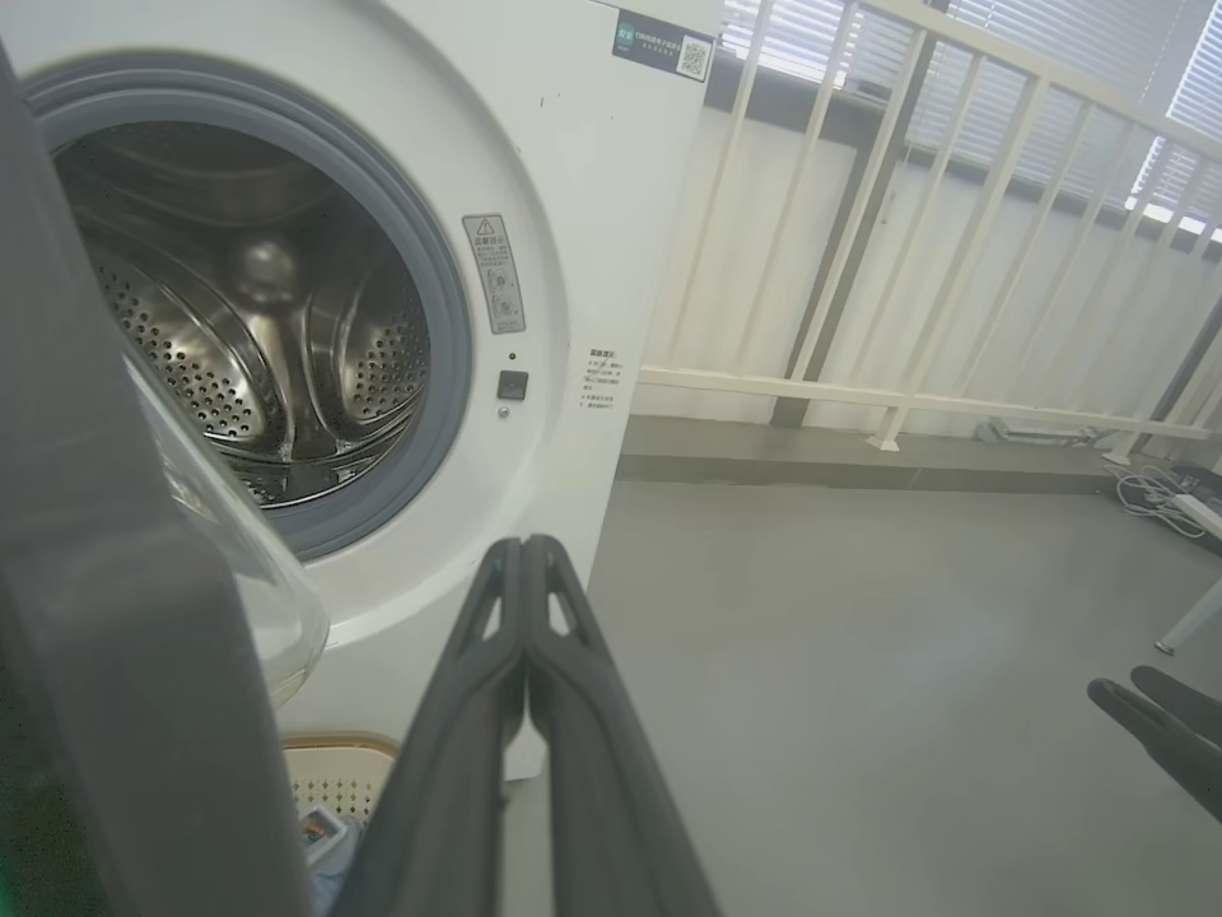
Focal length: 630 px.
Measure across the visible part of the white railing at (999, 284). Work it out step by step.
True span: about 79.6 cm
Opposite edges: (957, 413), (1069, 71)
Span in the image = sqrt((1069 - 957)^2 + (413 - 71)^2) = 360 px
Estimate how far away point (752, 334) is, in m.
1.467
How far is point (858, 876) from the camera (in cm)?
62.7
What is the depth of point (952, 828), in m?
0.696
